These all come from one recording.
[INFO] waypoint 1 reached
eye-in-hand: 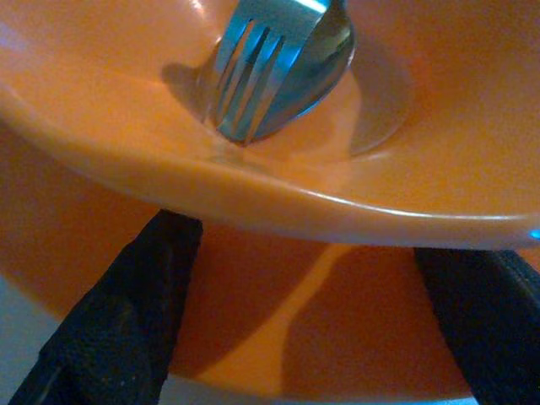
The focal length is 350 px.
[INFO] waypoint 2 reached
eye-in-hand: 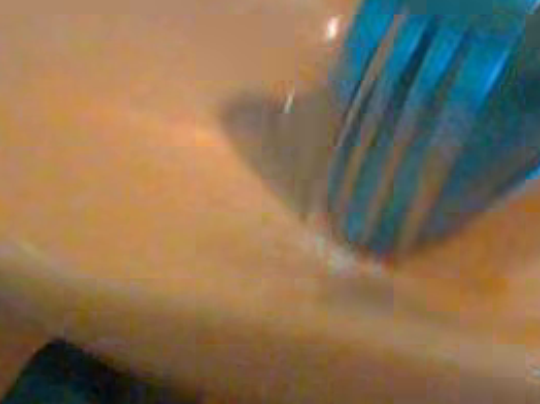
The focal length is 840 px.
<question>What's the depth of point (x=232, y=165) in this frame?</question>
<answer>About 0.131 m.</answer>
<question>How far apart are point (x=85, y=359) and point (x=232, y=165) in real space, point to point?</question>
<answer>About 0.061 m, straight-line.</answer>
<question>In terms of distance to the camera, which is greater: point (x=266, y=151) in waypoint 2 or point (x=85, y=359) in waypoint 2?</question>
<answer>It would be point (x=266, y=151) in waypoint 2.</answer>
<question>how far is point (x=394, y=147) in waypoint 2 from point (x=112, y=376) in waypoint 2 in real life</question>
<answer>Just about 0.054 m.</answer>
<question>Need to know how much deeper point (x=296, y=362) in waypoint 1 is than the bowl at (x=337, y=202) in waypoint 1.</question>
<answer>Point (x=296, y=362) in waypoint 1 is farther by 0.032 m.</answer>
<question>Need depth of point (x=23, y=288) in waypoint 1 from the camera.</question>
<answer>Looks like 0.083 m.</answer>
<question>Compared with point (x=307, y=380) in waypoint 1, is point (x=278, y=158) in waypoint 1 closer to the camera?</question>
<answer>no</answer>
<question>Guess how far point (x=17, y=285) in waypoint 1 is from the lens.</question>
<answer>Close to 0.083 m.</answer>
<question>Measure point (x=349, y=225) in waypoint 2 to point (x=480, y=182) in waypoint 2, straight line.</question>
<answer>0.020 m or so.</answer>
